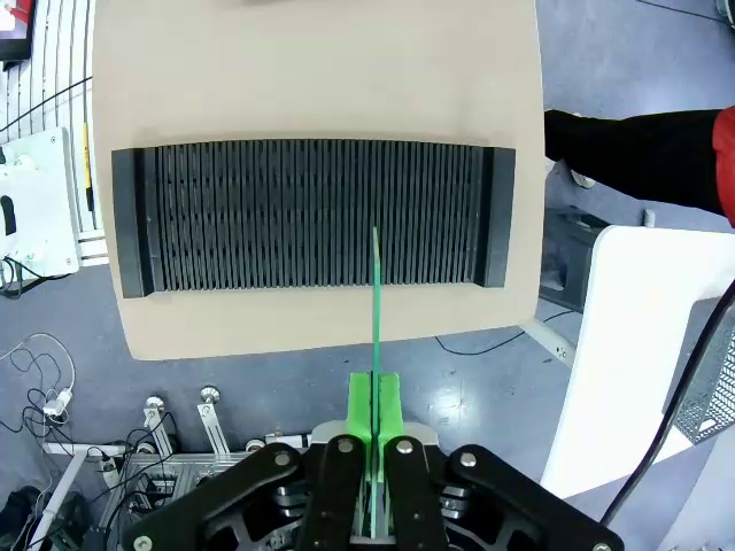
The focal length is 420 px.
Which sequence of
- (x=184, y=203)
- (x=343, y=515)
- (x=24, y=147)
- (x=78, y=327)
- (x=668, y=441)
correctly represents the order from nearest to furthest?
(x=343, y=515) < (x=184, y=203) < (x=24, y=147) < (x=668, y=441) < (x=78, y=327)

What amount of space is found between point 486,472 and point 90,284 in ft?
5.390

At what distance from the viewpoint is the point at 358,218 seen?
0.488 metres

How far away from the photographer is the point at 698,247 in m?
0.635

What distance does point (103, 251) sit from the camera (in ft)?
1.906

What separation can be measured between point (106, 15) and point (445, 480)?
0.600 meters

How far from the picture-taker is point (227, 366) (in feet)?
4.940

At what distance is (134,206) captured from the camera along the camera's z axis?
415 mm

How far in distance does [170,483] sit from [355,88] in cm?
158.2

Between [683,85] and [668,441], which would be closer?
[668,441]

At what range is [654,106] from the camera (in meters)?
1.434

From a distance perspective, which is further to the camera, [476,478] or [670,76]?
[670,76]

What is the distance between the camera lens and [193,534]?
7.0cm

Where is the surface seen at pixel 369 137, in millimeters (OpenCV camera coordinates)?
(2, -183, 479)

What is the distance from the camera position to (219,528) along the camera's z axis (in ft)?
0.256

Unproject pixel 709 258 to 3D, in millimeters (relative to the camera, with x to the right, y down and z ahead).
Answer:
(718, -59, 648)

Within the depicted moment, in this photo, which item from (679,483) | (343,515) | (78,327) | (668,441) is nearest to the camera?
(343,515)

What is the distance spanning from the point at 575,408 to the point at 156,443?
150.5 centimetres

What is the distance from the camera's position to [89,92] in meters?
0.499

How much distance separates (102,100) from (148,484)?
4.911ft

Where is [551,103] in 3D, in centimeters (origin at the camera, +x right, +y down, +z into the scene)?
(71.0, -70.7, 136.6)

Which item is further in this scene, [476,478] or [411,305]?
[411,305]

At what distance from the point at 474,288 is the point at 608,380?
37.9cm
